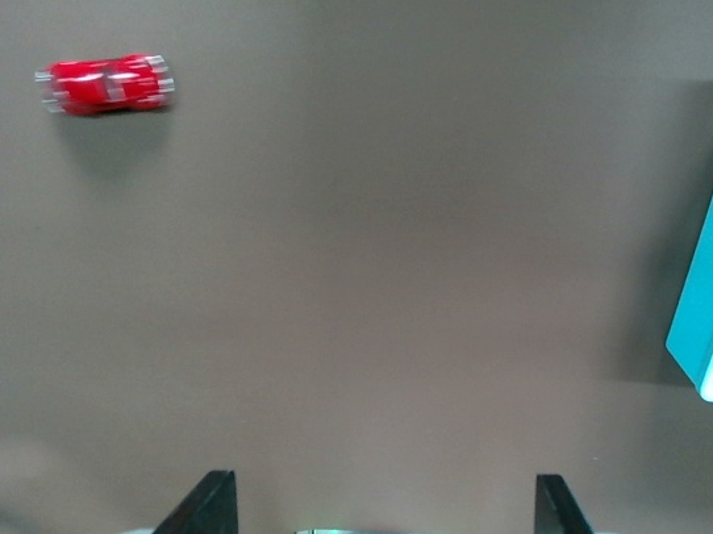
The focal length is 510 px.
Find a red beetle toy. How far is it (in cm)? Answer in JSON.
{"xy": [133, 82], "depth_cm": 47.3}
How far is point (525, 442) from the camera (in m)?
0.64
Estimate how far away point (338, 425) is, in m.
0.63
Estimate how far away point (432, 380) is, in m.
0.61
